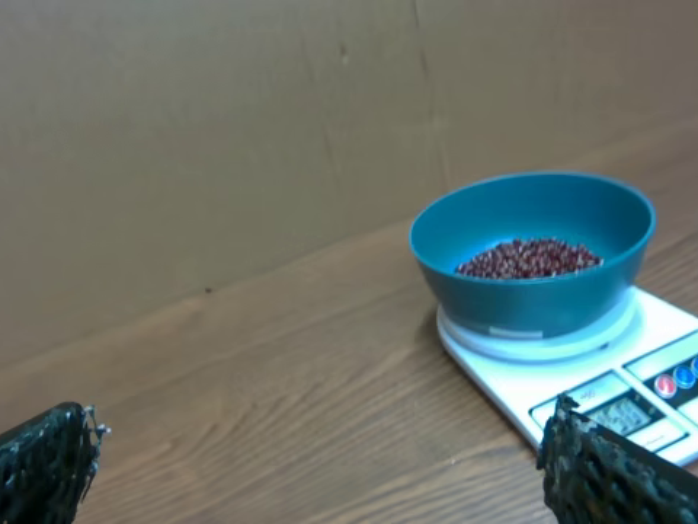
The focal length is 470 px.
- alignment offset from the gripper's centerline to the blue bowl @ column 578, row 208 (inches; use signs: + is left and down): [-8.3, 2.3]
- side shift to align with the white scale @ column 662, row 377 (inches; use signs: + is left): -8.4
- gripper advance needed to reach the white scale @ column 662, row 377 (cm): 16.4
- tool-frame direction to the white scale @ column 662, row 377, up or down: down
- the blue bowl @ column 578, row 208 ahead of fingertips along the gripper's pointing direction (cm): 30.1
